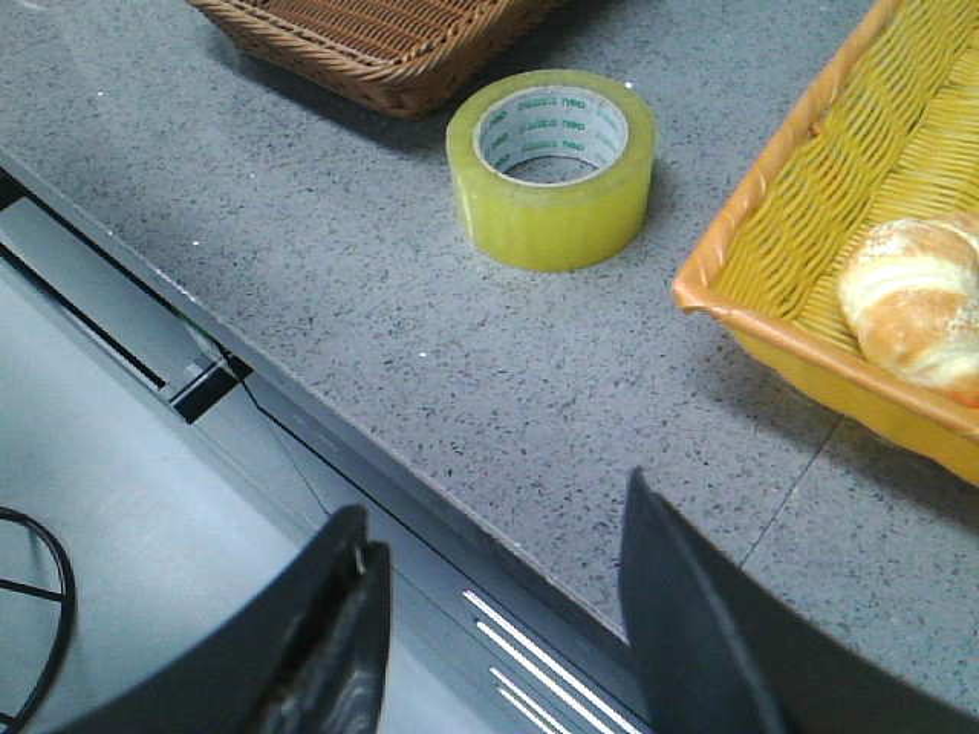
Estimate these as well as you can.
Operator: For a two-finger grasp, how wide is the tape? Reply in plain English.
Robot: The tape is roughly 102 mm across.
Operator: depth of the yellow basket at 875,146
Reply in plain English.
Robot: The yellow basket at 875,146 is at a depth of 406 mm.
